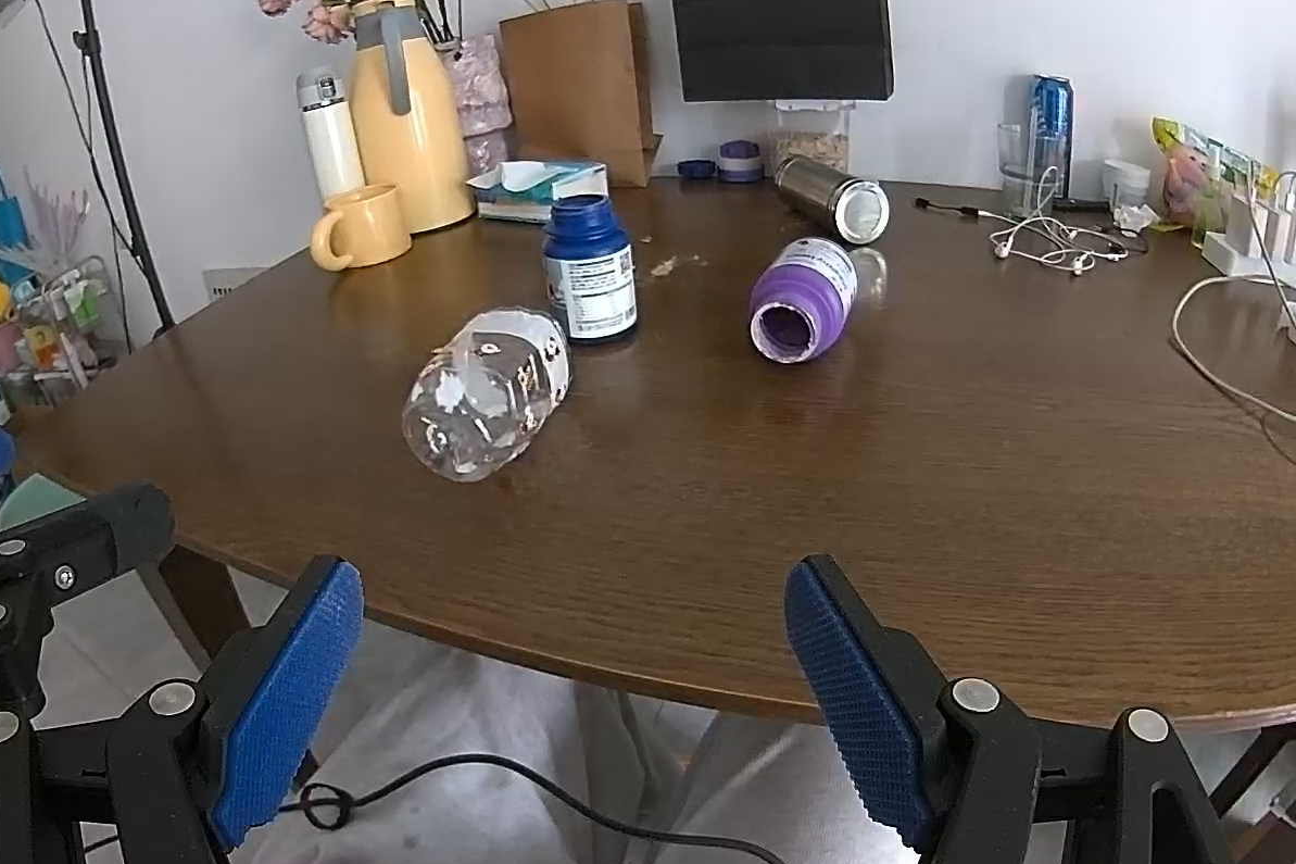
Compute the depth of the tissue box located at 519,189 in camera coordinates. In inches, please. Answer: I'd say 28.6 inches.
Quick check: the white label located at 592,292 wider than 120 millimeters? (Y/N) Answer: N
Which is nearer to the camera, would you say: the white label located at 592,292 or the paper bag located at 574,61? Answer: It looks like the white label is nearer.
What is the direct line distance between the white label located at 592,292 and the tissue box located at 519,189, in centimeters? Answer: roughly 32.3 centimeters
